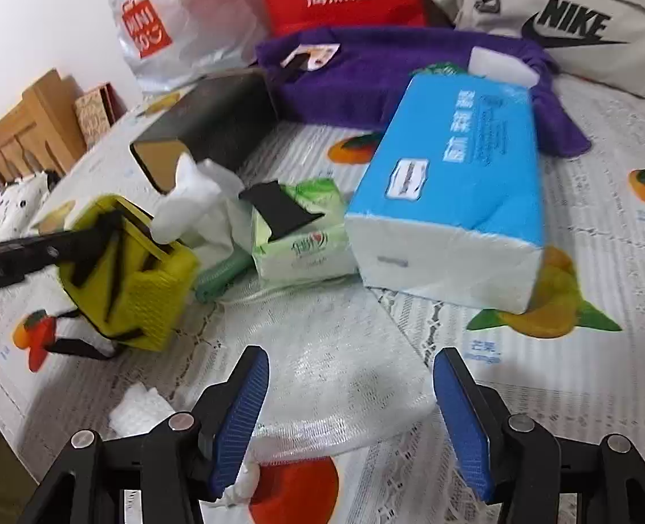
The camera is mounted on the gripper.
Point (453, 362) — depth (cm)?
10.0 centimeters
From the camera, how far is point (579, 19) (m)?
0.248 meters
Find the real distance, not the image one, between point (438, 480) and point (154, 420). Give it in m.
0.131 meters
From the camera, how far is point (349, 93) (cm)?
27.2 centimeters
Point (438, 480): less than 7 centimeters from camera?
no
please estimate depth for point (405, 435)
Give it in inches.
5.3 inches
